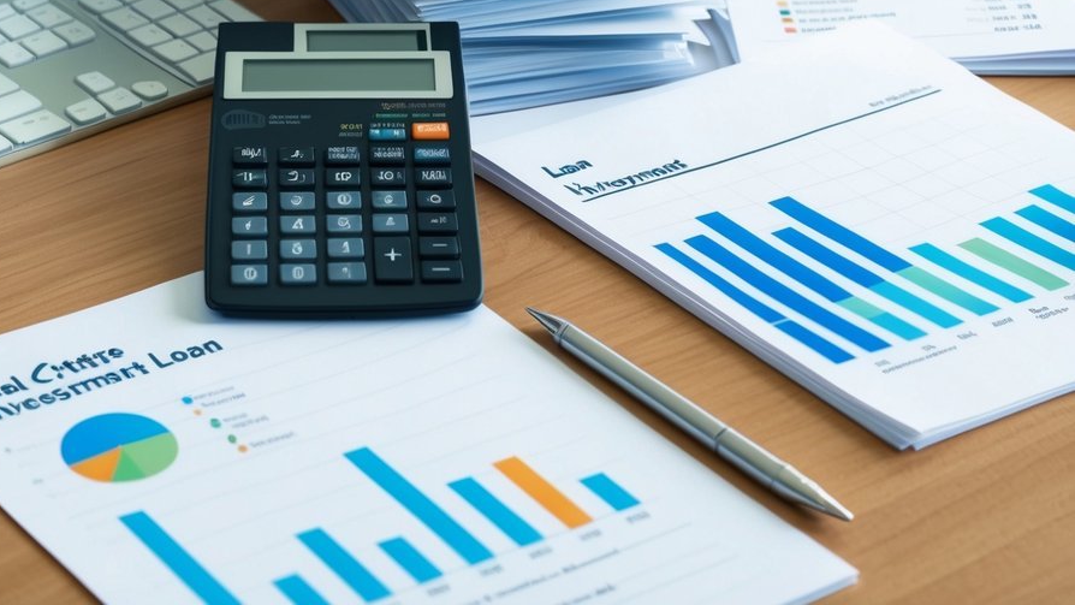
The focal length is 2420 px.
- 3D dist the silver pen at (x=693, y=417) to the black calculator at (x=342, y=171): 0.18 metres
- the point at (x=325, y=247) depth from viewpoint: 0.97 metres
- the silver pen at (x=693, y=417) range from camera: 0.90 metres
